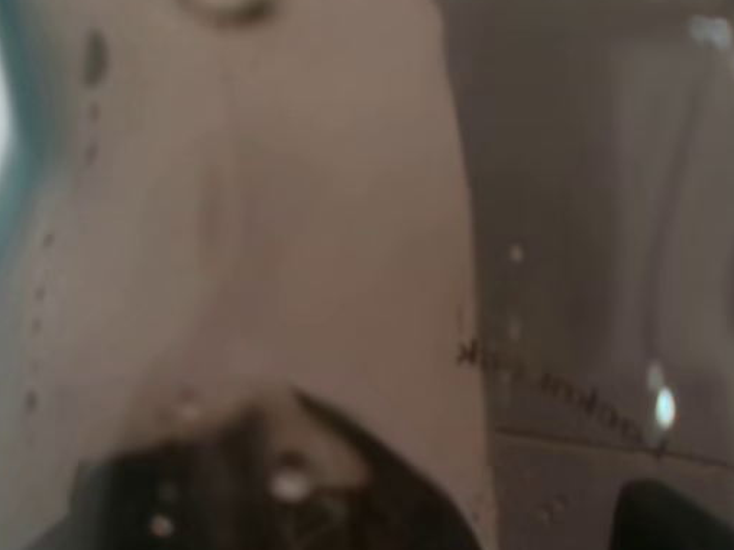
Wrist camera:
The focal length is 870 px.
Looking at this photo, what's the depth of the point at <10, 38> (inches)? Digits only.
9

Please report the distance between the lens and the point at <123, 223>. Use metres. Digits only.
0.24

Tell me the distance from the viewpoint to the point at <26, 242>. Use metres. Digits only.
0.23

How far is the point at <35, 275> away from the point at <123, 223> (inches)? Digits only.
1

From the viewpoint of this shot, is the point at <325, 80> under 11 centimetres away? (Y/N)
N

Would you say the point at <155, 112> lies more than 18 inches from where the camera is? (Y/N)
N

